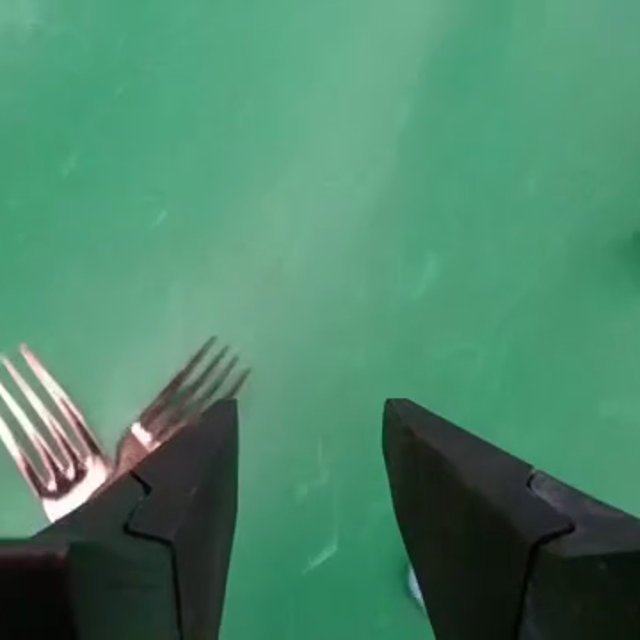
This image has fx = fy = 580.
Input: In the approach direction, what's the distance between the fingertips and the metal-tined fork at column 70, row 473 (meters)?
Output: 0.072
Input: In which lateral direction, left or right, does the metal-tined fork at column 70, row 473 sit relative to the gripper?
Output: left
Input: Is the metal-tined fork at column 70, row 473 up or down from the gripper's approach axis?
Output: down
